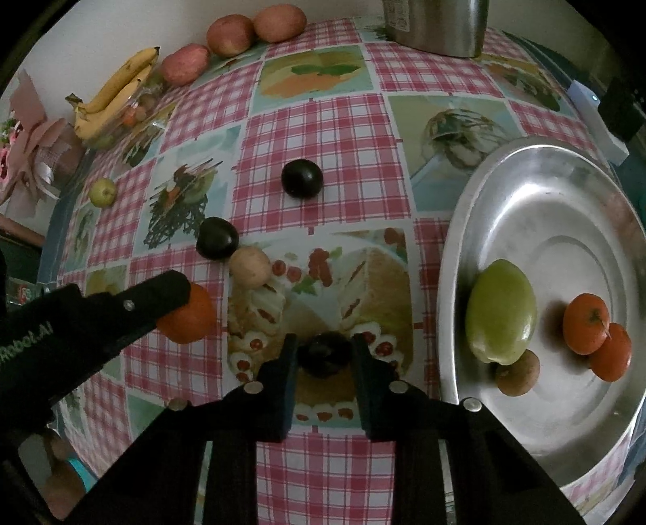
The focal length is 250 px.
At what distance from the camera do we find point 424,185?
0.139 m

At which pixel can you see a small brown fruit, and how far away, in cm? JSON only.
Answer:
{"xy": [250, 266], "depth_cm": 13.4}

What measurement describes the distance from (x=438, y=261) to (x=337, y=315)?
2.56 inches

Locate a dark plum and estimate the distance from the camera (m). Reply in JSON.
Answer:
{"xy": [323, 355], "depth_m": 0.114}

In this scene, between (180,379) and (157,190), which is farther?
(157,190)

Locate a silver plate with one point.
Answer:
(565,194)

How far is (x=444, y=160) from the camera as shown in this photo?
0.457 ft

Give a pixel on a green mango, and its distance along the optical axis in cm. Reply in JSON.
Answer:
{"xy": [501, 311], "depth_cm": 8.8}

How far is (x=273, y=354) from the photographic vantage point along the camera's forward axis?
0.140m

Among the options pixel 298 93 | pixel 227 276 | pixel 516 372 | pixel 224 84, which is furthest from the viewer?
pixel 224 84

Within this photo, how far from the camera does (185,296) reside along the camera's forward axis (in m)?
0.112

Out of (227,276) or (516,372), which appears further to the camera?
(227,276)

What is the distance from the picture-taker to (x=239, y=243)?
0.524 ft

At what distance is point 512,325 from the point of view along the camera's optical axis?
3.29 inches

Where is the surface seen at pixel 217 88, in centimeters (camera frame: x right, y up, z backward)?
(-12.8, 23.1, -21.6)

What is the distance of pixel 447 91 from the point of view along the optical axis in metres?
0.149

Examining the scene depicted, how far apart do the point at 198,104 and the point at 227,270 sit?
0.229m

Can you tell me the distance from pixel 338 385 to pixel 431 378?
2.03 inches

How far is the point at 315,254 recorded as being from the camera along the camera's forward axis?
0.479 ft

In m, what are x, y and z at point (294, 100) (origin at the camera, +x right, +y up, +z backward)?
(-0.025, 0.159, -0.179)

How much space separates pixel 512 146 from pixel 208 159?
23.3cm
